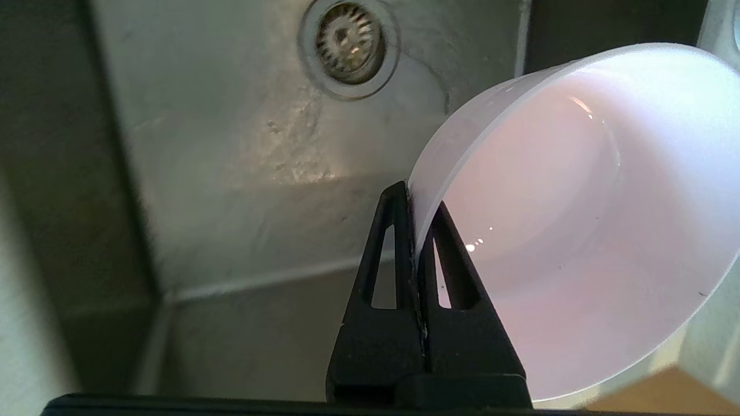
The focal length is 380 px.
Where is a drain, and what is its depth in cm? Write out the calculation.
Position in the image: (348, 43)
Edge pixels: (299, 49), (398, 49)
Size in the image = 398 - 299 = 99 px
Actual size: about 11.5 cm
Distance = focal length * actual size / size in the image = 380 * 11.5 / 99 = 44.1 cm
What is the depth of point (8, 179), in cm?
18.2
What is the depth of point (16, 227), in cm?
18.2
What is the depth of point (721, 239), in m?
0.149
